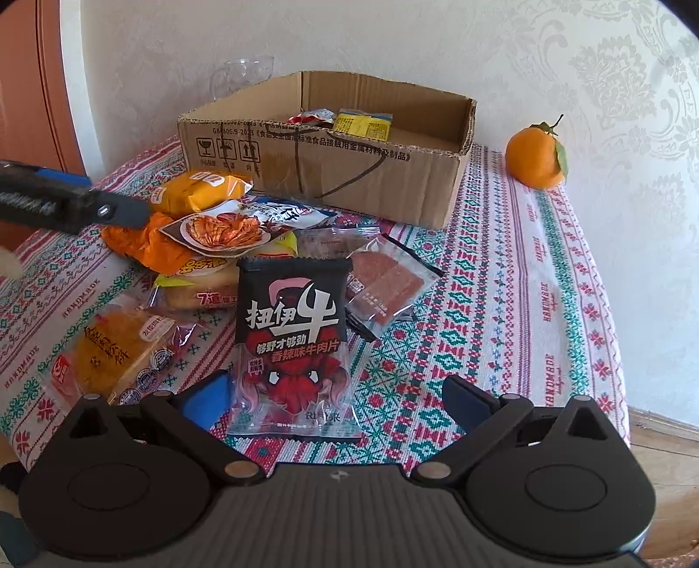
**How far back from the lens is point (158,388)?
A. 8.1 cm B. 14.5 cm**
B. 14.5 cm

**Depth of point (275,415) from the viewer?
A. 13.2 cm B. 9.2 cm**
A. 13.2 cm

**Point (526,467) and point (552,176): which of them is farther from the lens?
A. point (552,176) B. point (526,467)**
A. point (552,176)

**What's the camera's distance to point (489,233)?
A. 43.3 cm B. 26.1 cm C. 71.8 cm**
B. 26.1 cm

